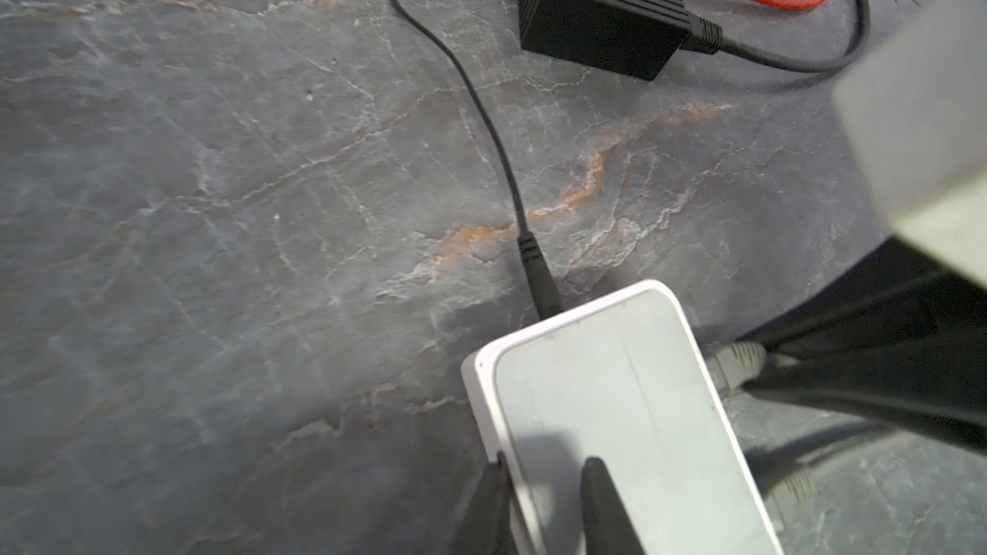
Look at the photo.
For alignment with the black adapter box seen at x=605, y=14, the direction of travel is right.
Pointing the TCP at the black power lead seen at x=540, y=280 means moving it in the image up.
For the fingertips to be even with the black power lead seen at x=540, y=280, the arm must advance 5 cm.
Ignoring sideways offset, the black adapter box seen at x=605, y=14 is ahead of the fingertips along the approach axis by 11 cm.
In the eye-in-hand camera, the up/down gap between the gripper's aim and the black adapter box seen at x=605, y=14 is 10 cm up.
